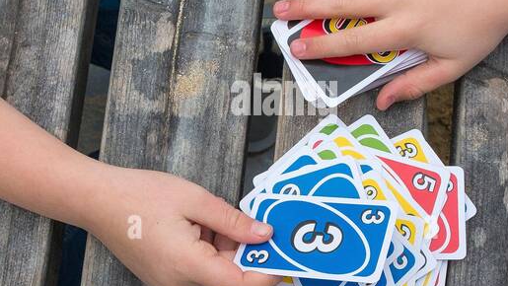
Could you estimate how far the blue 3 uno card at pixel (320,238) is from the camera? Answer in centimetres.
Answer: 80.8 cm.
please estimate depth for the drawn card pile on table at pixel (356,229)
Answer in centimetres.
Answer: 80.5 cm.
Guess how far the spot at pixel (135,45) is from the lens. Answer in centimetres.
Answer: 84.9 cm.
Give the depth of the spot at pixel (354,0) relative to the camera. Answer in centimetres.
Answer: 82.5 cm.
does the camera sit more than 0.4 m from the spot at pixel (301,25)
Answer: Yes.
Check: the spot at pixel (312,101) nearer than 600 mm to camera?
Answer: No.
